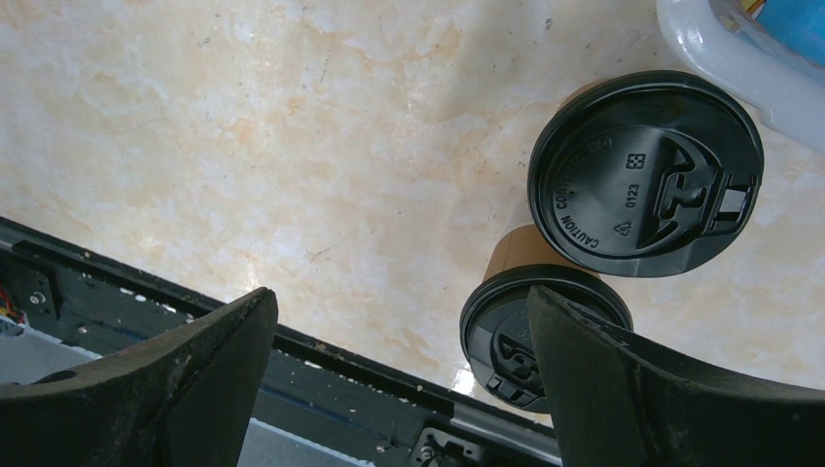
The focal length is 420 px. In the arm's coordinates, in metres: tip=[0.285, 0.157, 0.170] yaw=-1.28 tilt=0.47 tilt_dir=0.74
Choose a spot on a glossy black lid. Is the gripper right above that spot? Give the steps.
Glossy black lid: at (648, 164)
Going straight down, the gripper lands at: (455, 169)
Error right in the picture: about 0.086 m
Error up in the picture: about 0.039 m
Picture right, in the arm's axes = (cos(yaw), sin(yaw)) = (cos(-1.28), sin(-1.28)) = (0.287, -0.958)
Picture up, in the arm's axes = (-sin(yaw), cos(yaw)) = (0.958, 0.287)
Move = error right * picture right + error up * picture up = 0.086 * (0.287, -0.958) + 0.039 * (0.958, 0.287) = (0.062, -0.071) m
Goal = tip + move = (0.285, 0.157) + (0.062, -0.071) = (0.347, 0.086) m
Length of the move = sqrt(0.062^2 + (-0.071)^2) = 0.094 m
Lined up (within 0.02 m)? 0.094 >= 0.02, so no
